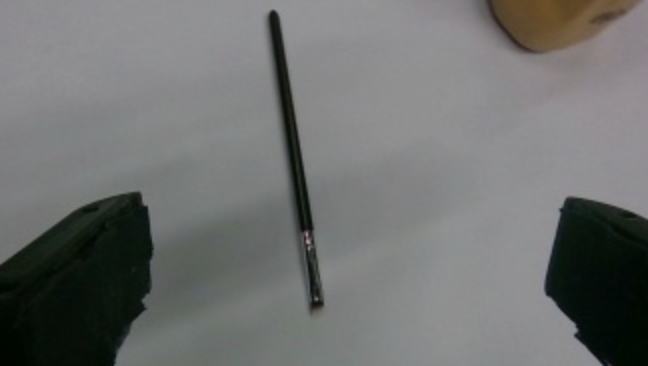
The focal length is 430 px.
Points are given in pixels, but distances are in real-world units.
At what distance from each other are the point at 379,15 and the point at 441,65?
0.141 feet

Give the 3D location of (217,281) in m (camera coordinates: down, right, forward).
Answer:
(0.041, -0.045, 0.180)

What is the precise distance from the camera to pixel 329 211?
0.200 m

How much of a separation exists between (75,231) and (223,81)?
0.475 ft

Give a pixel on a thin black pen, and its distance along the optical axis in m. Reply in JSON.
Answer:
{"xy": [293, 153], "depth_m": 0.202}

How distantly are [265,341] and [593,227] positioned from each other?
13.6 cm

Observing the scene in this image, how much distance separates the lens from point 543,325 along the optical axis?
207 millimetres

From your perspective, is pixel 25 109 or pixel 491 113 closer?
pixel 25 109

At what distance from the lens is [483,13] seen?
0.832 feet

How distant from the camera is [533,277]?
0.700 ft

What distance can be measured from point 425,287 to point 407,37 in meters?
0.132

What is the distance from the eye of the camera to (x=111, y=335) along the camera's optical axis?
7.6 cm

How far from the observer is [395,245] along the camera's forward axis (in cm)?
20.2

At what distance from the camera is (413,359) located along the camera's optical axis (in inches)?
7.44

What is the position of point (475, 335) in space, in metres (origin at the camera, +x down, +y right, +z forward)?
(0.070, 0.069, 0.199)

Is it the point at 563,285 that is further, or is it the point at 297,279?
the point at 297,279

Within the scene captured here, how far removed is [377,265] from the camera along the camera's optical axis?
0.648 feet

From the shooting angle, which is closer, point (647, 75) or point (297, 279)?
point (297, 279)
